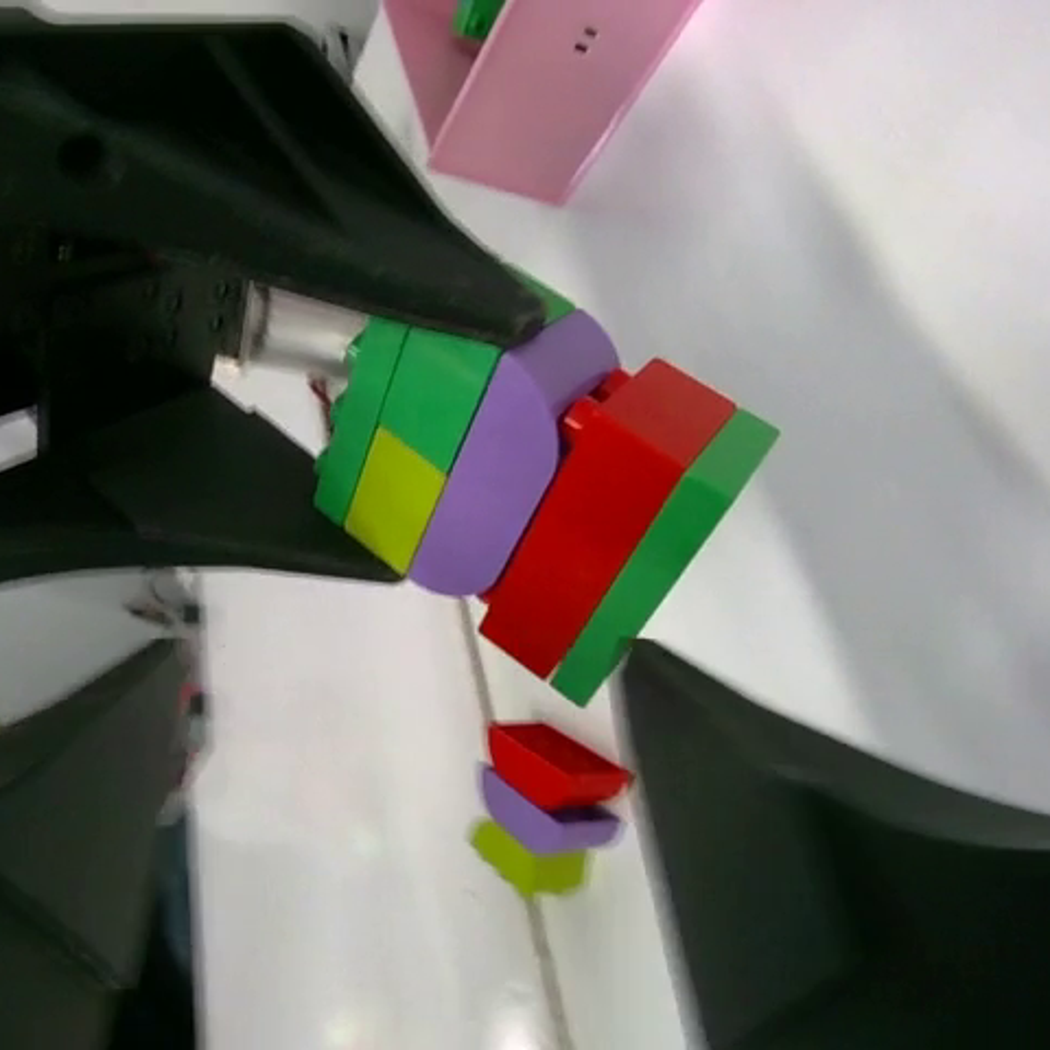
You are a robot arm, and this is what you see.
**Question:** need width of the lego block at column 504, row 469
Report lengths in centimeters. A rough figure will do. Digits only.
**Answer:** 2

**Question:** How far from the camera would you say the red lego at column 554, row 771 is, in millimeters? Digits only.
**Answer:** 345

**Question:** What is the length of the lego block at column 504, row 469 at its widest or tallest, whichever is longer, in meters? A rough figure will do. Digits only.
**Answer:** 0.07

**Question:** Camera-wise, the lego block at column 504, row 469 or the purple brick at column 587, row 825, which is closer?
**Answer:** lego block

